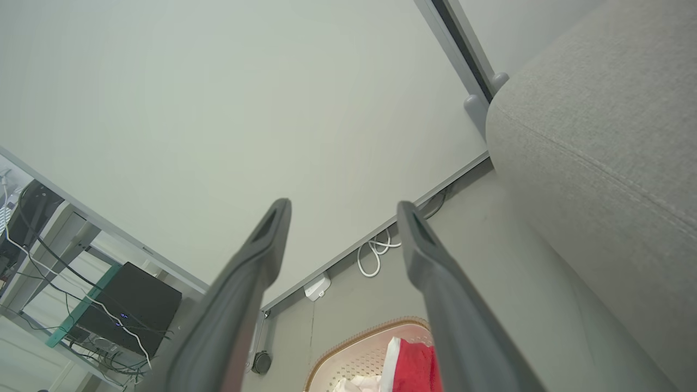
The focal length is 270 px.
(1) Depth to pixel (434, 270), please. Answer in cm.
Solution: 7.3
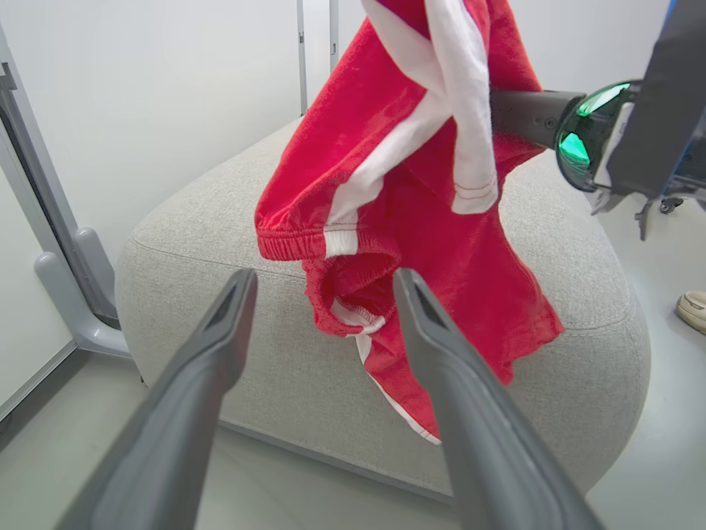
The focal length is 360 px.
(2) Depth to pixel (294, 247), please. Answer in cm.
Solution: 17.9
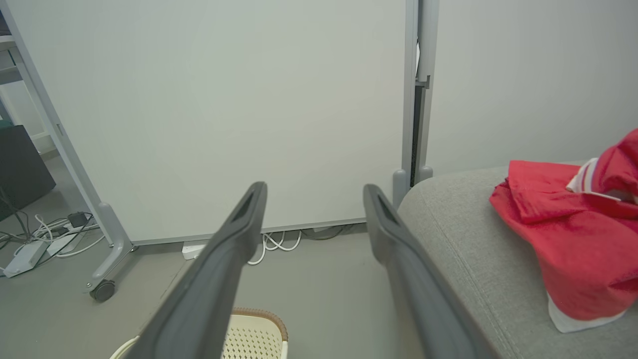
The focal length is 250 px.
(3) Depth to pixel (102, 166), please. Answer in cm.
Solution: 71.3
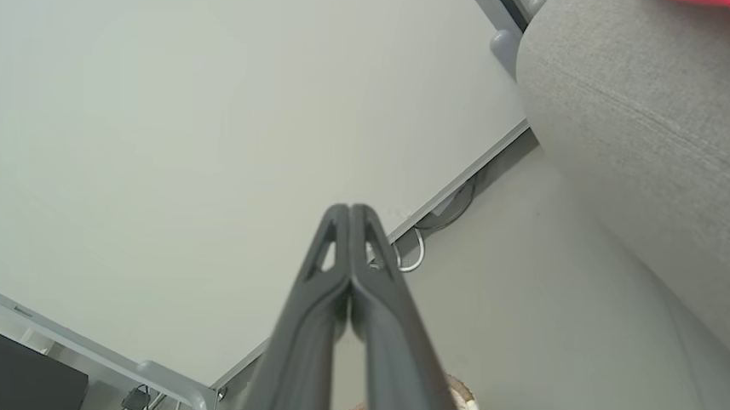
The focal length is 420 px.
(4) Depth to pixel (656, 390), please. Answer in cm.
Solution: 45.0
